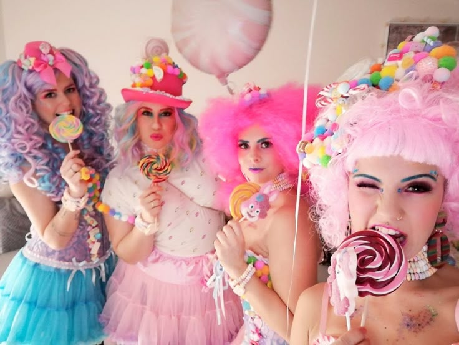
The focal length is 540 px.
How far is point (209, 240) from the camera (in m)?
1.51
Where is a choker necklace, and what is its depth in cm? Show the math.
Pixel: (420, 266)
Endpoints: (414, 279), (426, 244)
Size in pixels = sqrt((426 - 414)^2 + (279 - 244)^2) = 37 px
Real size ≈ 6.7 cm
Distance = focal length * real size / size in pixels = 540 * 6.7 / 37 = 97.8 cm
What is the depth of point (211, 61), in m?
1.73
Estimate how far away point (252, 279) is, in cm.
123.0
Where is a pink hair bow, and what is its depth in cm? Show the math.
Pixel: (43, 60)
Endpoints: (24, 51), (70, 73)
Size in pixels = sqrt((70 - 24)^2 + (73 - 51)^2) = 51 px
Real size ≈ 13.5 cm
Distance = focal length * real size / size in pixels = 540 * 13.5 / 51 = 142.9 cm
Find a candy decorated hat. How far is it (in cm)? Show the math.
Pixel: (157, 78)
Endpoints: (146, 42), (165, 104)
Size in pixels = sqrt((165 - 146)^2 + (104 - 42)^2) = 65 px
Real size ≈ 17.6 cm
Distance = focal length * real size / size in pixels = 540 * 17.6 / 65 = 146.2 cm
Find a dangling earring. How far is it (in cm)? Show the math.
Pixel: (438, 241)
Endpoints: (436, 267), (441, 211)
Size in pixels = sqrt((441 - 436)^2 + (267 - 211)^2) = 56 px
Real size ≈ 10.3 cm
Distance = focal length * real size / size in pixels = 540 * 10.3 / 56 = 99.3 cm
